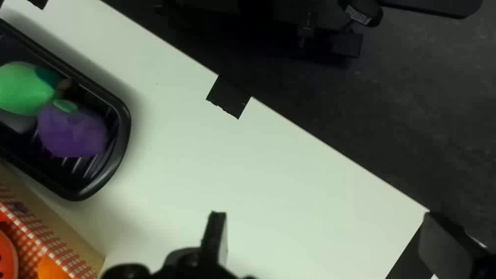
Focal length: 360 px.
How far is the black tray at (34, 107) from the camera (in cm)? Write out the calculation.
Actual size ≈ 14.7 cm
Edge pixels: (1, 156), (65, 62)
Size in pixels = √((65 − 1)² + (156 − 62)²) = 114 px
Distance from the camera = focal length × actual size / size in pixels = 360 × 14.7 / 114 = 46.4 cm
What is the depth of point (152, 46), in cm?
46.7
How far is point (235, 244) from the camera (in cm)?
49.5
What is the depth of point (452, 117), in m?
1.204
